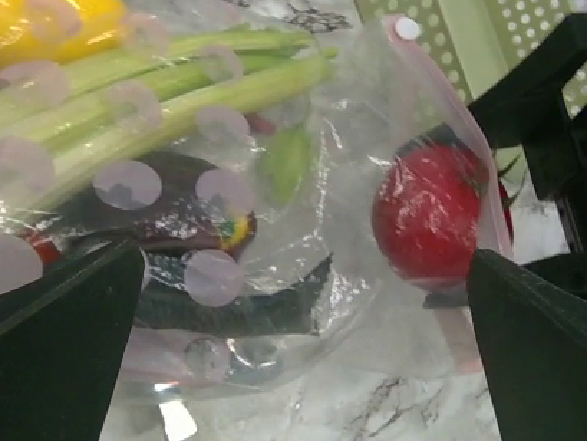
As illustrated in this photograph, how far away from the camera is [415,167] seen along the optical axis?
0.961ft

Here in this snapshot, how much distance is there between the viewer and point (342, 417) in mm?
370

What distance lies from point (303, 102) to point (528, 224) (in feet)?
1.02

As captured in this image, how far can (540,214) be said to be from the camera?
547 mm

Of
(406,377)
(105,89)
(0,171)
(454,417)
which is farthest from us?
(454,417)

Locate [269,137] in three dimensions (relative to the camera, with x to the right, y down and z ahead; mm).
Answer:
(-12, -43, 289)

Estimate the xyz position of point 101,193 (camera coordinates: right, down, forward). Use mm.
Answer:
(-78, -11, 232)

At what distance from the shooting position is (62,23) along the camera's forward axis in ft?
0.83

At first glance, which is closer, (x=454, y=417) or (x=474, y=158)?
(x=474, y=158)

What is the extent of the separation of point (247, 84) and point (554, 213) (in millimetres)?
399

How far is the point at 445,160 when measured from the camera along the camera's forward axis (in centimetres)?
29.3

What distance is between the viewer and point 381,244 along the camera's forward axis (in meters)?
0.29

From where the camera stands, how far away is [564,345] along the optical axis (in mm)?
88

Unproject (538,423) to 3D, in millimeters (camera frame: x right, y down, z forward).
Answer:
(44, 36, 99)

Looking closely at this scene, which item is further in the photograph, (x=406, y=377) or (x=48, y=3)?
(x=406, y=377)

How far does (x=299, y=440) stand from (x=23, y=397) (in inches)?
10.93

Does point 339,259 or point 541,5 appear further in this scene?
point 541,5

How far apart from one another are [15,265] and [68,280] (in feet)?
0.38

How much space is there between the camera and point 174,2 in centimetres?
36.3

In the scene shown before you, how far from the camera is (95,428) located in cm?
12.8

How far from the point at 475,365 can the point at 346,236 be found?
96mm

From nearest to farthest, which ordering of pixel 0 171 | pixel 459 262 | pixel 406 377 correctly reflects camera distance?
pixel 0 171 → pixel 459 262 → pixel 406 377

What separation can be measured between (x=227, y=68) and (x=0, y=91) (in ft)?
0.35
